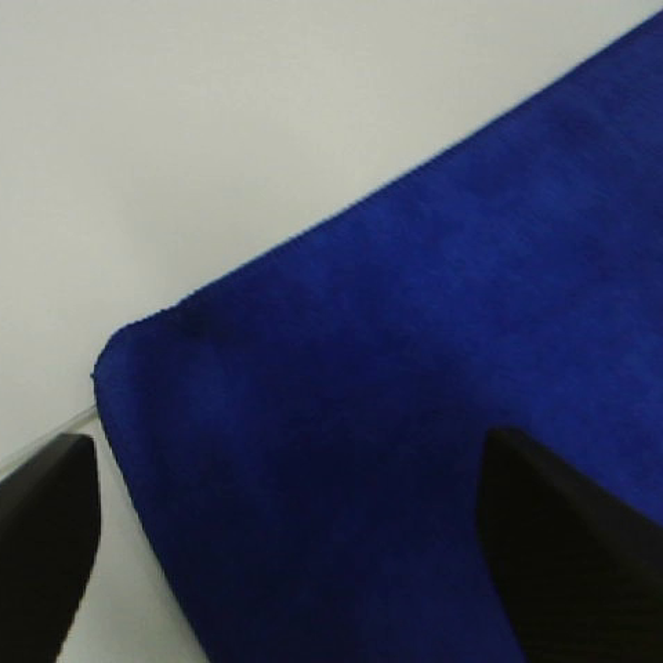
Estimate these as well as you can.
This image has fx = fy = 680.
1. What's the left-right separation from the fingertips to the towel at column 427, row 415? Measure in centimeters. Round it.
4 cm right
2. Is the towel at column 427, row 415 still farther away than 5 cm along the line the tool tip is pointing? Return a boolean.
true
